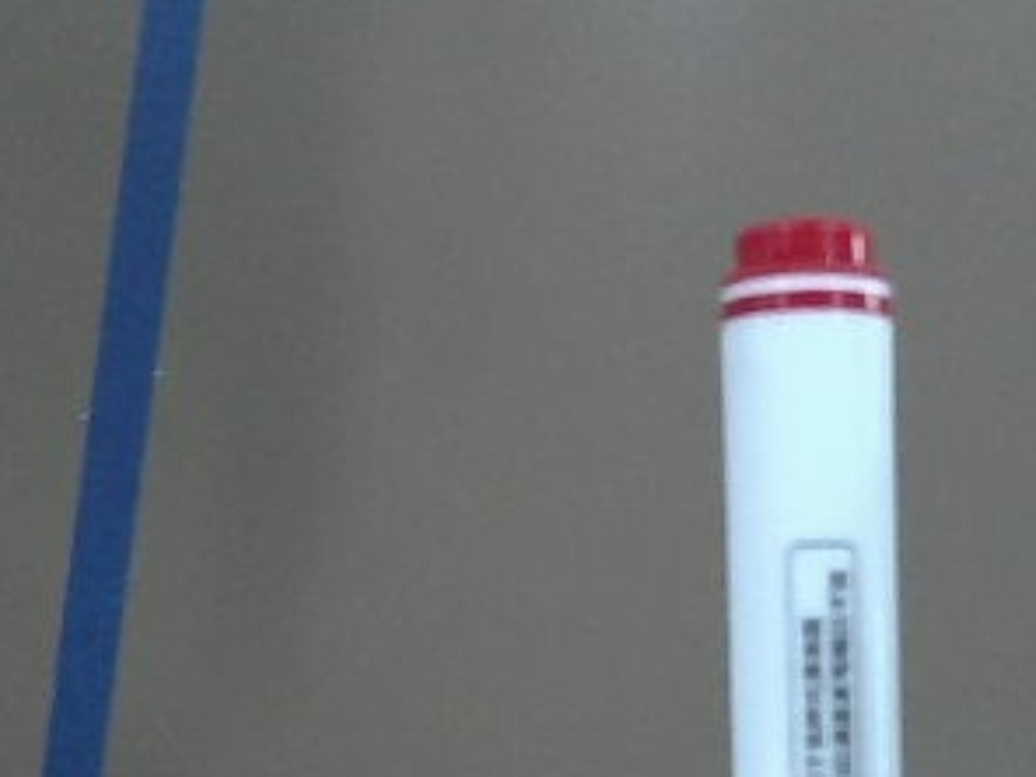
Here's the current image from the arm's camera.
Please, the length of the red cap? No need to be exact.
roughly 1 cm

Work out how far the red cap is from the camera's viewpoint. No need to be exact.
roughly 13 cm

